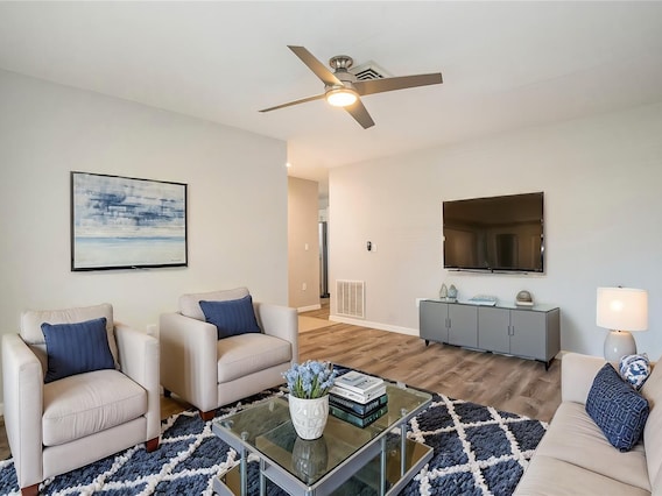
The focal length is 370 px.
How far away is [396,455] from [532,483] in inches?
34.9

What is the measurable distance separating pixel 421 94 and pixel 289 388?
260 cm

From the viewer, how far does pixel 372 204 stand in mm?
5621

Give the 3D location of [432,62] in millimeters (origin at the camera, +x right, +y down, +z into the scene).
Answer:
(723, -1317, 2601)

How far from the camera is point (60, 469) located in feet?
6.20

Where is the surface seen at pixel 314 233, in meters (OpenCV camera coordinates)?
(-0.34, -0.29, 7.40)

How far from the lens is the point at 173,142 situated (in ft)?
11.8

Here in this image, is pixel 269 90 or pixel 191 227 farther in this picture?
pixel 191 227

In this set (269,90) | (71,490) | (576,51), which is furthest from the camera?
(269,90)

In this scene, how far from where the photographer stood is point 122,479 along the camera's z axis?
1.95 m

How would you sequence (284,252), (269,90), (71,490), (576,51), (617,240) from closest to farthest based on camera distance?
(71,490)
(576,51)
(269,90)
(617,240)
(284,252)

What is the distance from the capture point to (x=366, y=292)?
5711mm

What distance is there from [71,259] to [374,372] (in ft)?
9.28

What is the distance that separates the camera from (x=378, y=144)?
187 inches

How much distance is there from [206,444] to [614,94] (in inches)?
167

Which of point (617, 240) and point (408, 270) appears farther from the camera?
point (408, 270)

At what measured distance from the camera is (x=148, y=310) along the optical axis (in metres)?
3.40

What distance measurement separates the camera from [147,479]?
1.94 m

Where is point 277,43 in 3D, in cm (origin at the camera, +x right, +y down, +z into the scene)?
(-34, -131, 236)

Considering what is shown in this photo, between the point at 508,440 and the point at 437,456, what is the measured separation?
1.67ft

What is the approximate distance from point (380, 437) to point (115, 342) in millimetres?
1938

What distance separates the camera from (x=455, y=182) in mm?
4732

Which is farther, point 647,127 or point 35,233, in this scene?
point 647,127
